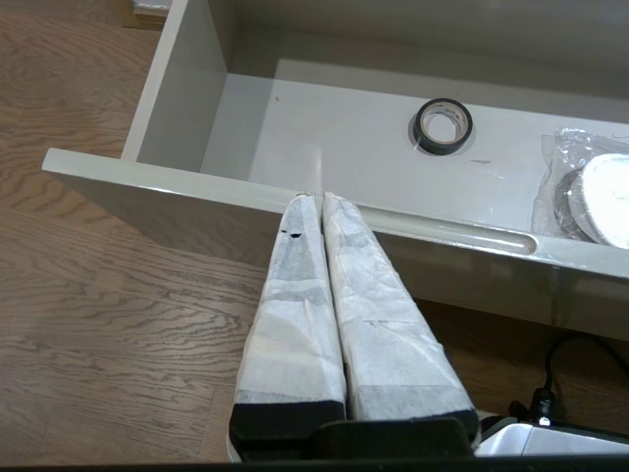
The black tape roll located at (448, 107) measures 70 mm across.
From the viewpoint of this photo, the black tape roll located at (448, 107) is 526 mm away.
